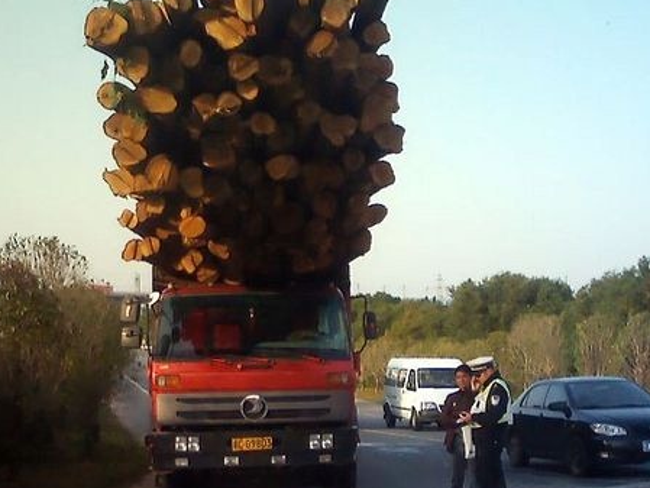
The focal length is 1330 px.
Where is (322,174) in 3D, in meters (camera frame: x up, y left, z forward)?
(0.74, 0.03, 14.15)

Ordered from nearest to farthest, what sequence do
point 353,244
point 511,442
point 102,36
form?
point 102,36 < point 353,244 < point 511,442

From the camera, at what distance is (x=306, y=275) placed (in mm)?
15435

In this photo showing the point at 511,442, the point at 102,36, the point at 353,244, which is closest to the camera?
the point at 102,36

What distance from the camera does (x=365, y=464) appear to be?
73.6 ft

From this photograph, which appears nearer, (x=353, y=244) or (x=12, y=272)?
(x=353, y=244)

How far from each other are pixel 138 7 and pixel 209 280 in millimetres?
3637

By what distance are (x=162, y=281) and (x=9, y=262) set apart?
281 inches

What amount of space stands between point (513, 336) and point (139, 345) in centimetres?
3552

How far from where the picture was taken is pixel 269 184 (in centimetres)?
1410

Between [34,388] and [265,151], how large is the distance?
950cm

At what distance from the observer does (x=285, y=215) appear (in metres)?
14.4

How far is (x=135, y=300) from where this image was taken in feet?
52.8

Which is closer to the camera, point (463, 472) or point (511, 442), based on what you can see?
point (463, 472)

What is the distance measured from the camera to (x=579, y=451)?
18.7 m

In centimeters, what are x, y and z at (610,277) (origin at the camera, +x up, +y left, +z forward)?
(-192, -1634, 7552)

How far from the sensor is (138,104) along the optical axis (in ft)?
43.7

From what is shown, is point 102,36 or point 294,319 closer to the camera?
point 102,36

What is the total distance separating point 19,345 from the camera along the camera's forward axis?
21263mm

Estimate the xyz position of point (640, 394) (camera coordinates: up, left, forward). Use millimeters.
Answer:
(-2290, -4787, 19971)

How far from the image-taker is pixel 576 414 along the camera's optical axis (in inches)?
751

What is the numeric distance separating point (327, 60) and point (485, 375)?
3604 mm

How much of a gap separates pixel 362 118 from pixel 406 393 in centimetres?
2414
